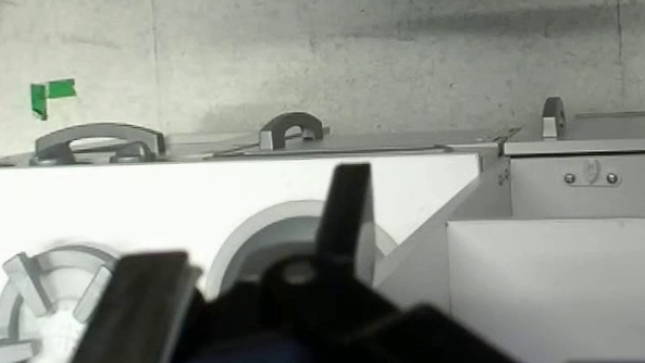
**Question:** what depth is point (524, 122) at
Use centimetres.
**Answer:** I'd say 96.7 centimetres.

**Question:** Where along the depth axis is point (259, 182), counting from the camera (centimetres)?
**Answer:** The depth is 59.6 centimetres.

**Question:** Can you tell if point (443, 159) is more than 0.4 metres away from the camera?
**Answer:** yes

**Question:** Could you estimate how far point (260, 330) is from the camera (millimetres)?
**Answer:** 117 millimetres.

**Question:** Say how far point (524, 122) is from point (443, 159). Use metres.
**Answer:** 0.463 metres or so.

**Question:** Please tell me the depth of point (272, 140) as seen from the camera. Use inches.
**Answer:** Around 28.6 inches.

